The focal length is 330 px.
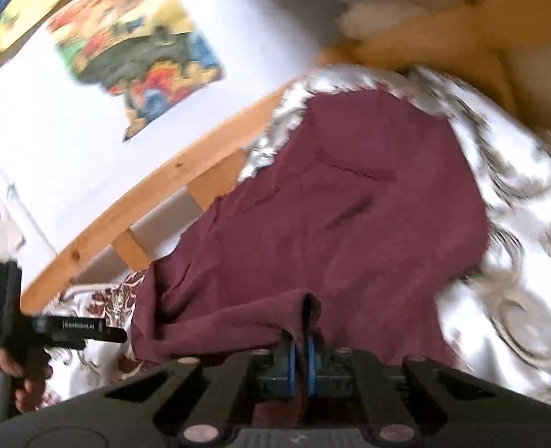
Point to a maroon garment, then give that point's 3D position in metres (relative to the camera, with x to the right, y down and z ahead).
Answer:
(331, 213), at (0.054, -0.010, 0.320)

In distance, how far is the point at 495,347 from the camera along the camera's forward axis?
12.5 centimetres

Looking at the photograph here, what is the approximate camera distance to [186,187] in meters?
0.594

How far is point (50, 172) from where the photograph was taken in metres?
0.612

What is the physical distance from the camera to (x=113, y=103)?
595mm

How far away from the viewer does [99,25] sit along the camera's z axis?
0.537m

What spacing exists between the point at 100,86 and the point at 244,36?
0.307m

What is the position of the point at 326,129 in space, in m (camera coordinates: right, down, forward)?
(0.058, -0.112, 0.378)

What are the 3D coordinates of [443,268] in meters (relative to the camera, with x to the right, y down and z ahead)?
(0.106, 0.027, 0.189)

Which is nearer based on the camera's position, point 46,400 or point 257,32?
point 46,400

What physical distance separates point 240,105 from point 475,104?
0.459m

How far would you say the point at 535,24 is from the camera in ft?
0.561

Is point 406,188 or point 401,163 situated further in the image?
point 401,163

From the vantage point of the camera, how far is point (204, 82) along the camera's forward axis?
610 millimetres

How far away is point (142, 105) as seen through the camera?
1.988ft

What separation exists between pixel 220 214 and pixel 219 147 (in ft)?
0.500

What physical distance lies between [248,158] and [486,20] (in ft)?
1.314

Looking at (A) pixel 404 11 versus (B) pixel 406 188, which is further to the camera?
(A) pixel 404 11
